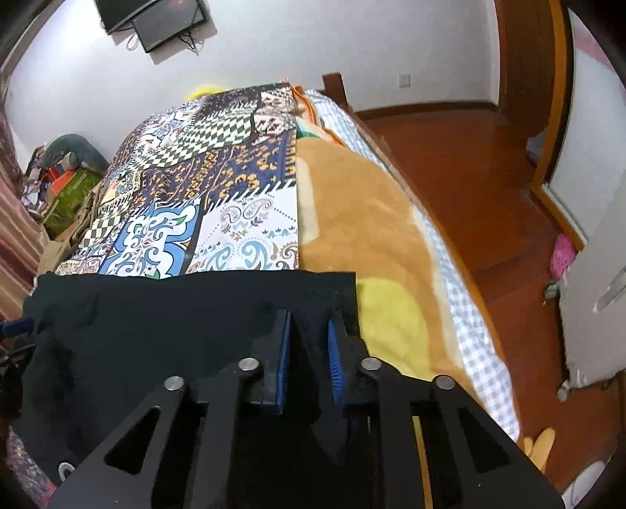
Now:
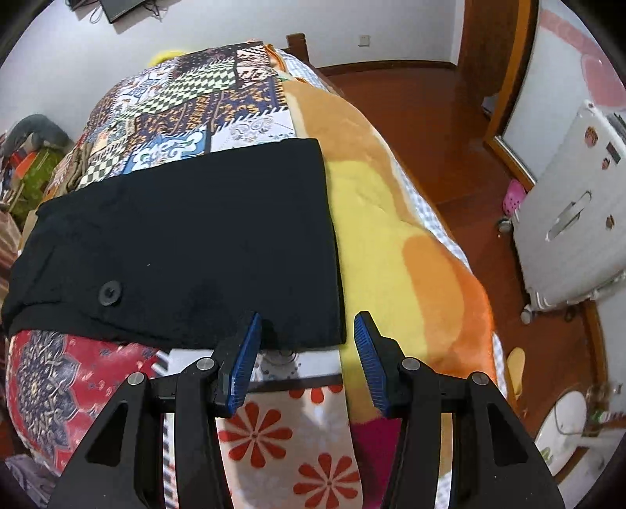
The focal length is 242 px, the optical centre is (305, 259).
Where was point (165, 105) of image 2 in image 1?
[175, 157]
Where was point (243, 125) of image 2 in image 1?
[236, 209]
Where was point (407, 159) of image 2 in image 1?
[450, 215]
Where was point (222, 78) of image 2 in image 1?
[238, 129]
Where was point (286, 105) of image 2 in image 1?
[294, 177]
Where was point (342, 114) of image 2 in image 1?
[370, 190]
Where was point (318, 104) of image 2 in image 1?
[338, 176]
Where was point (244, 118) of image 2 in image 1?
[239, 196]
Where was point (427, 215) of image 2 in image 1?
[470, 321]
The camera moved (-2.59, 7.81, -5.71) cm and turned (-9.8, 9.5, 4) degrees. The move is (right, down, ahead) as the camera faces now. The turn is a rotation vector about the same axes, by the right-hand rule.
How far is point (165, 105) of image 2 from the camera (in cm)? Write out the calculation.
Match in image 1: (175, 157)
Lens distortion: too large to triangulate
Depth by eye ≈ 32.5 cm
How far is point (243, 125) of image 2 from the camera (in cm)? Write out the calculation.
Match in image 1: (236, 209)
Lens distortion: too large to triangulate
Depth by eye ≈ 23.4 cm
